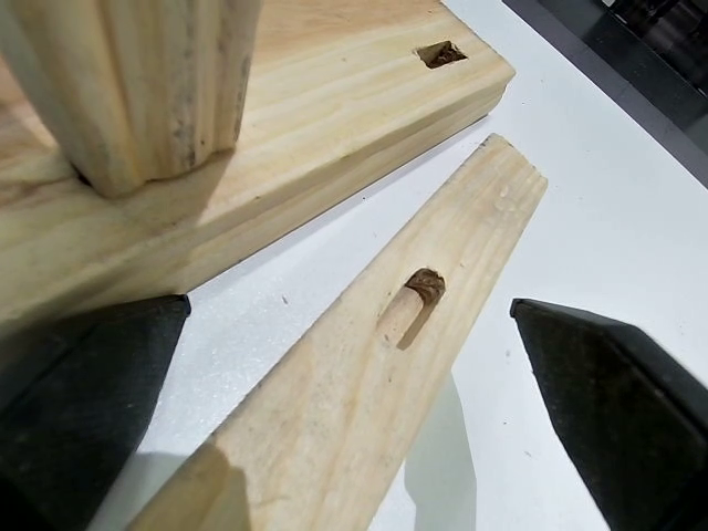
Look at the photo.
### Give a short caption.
Pale wooden pieces with cut holes

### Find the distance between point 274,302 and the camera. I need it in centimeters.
It's 10 centimetres away.

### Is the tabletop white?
Yes, the tabletop is white.

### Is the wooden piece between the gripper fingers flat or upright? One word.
Flat

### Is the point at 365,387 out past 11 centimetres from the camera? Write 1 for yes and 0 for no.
0

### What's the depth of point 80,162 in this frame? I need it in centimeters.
Approximately 7 centimetres.

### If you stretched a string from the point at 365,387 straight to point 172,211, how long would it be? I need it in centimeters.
Looks like 6 centimetres.

